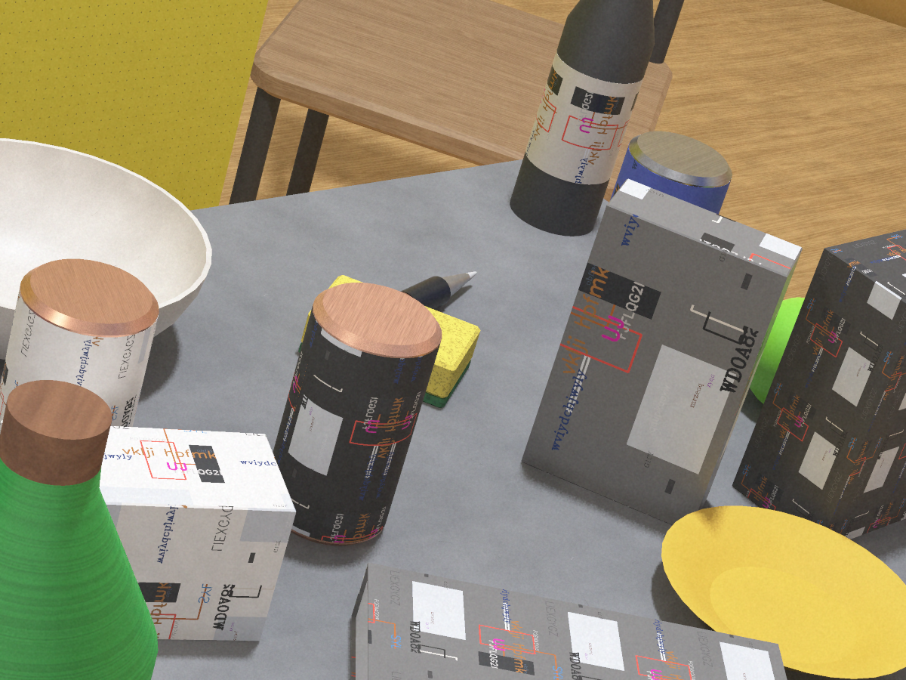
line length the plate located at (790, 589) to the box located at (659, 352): 0.5 feet
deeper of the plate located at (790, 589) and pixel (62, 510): The plate located at (790, 589)
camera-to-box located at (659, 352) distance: 4.1 feet
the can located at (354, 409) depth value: 3.8 feet
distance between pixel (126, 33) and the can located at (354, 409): 2.4 feet
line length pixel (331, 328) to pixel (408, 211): 1.4 feet
